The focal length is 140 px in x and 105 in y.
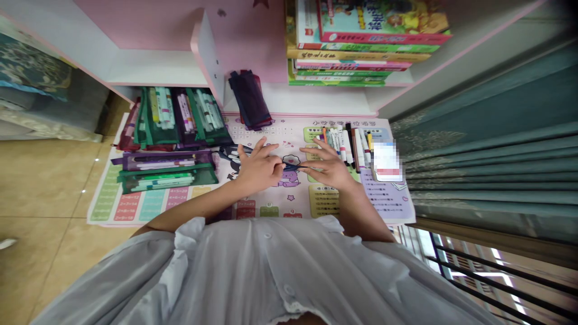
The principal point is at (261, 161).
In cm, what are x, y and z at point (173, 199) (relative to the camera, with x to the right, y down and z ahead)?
(-22.2, 12.6, 35.4)

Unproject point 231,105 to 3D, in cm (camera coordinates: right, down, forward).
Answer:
(-9.4, -23.7, 44.2)

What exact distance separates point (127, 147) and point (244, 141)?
0.314 meters

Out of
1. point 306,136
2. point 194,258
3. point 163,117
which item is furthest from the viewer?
point 306,136

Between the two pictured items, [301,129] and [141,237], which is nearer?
[141,237]

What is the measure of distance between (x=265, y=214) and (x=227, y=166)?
0.192 m

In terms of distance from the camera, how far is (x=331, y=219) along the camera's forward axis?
257 mm

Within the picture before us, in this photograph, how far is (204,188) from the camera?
1.205ft

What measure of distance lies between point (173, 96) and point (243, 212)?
43.7 cm

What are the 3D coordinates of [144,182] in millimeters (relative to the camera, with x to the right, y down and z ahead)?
(-284, 66, 339)

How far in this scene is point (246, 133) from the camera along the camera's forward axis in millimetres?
418

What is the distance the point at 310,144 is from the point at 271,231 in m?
0.318

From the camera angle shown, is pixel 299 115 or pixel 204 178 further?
pixel 299 115

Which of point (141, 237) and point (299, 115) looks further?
point (299, 115)

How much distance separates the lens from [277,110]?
0.449 meters

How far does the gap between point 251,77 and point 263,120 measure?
19.2 centimetres

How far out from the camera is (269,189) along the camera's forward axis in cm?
36.9

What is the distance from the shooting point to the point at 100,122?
3.230 feet

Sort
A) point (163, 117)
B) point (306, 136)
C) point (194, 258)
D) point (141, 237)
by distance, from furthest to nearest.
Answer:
point (306, 136) > point (163, 117) > point (141, 237) > point (194, 258)

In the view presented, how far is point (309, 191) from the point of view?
0.374m

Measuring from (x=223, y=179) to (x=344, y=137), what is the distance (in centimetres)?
36.2

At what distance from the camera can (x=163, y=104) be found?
1.128 ft

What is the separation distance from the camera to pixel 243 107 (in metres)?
0.395
